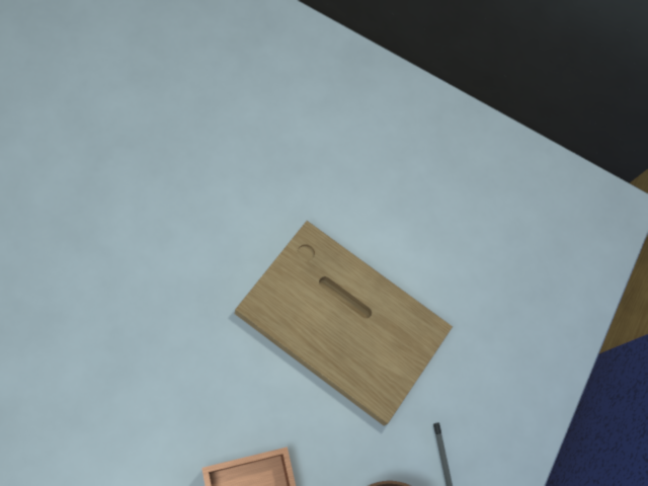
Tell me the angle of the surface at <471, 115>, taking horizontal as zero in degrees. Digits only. 0
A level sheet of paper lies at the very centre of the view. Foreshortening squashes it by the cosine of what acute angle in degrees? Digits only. 21
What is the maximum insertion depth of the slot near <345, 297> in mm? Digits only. 16
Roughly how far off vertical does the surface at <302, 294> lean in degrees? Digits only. 90
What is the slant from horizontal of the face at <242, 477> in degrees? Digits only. 0
